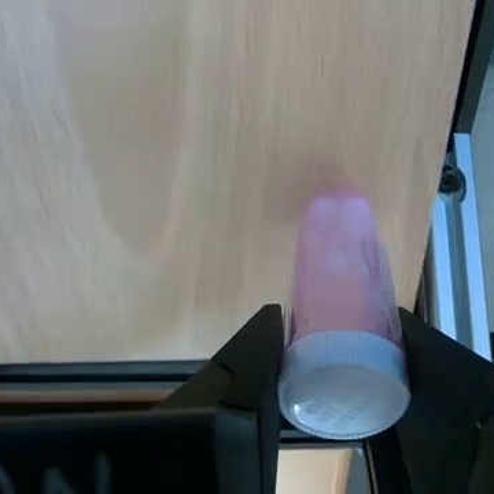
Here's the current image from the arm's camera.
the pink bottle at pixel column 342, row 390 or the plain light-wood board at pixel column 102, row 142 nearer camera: pink bottle
